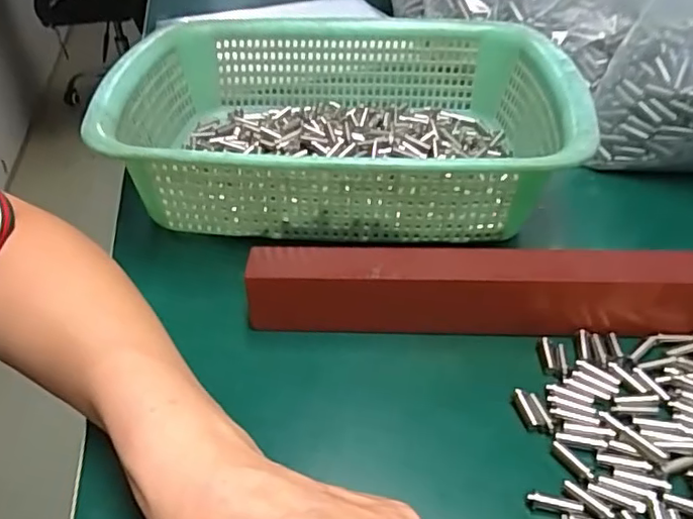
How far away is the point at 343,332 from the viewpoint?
12.47 inches

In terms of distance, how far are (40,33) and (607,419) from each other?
2.367 m

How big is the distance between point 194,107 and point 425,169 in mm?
253

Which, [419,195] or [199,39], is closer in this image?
[419,195]

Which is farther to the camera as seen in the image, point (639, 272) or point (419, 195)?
point (419, 195)

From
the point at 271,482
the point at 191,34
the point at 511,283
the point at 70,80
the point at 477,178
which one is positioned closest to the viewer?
the point at 271,482

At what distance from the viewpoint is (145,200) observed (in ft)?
1.185

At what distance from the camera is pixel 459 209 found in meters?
0.349

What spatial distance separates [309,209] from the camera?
0.352 metres

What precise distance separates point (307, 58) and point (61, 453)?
1.313ft

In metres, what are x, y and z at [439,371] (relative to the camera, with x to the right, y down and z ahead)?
(0.046, 0.057, 0.293)

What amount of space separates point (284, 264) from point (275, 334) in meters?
0.041

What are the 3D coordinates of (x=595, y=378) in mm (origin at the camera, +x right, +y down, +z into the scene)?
(119, 58, 284)

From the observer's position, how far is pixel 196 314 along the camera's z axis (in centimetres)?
32.2

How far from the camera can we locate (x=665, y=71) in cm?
41.9

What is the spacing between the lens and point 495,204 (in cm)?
34.8

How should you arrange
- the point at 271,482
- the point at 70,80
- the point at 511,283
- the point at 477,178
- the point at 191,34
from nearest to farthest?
the point at 271,482 < the point at 511,283 < the point at 477,178 < the point at 191,34 < the point at 70,80

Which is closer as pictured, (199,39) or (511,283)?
(511,283)

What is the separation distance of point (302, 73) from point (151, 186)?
0.204 meters

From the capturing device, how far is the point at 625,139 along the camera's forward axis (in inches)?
17.37

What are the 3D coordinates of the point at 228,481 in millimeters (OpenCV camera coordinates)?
(-37, 71, 178)

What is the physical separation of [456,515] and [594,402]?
0.091m

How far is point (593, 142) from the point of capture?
32.8 centimetres
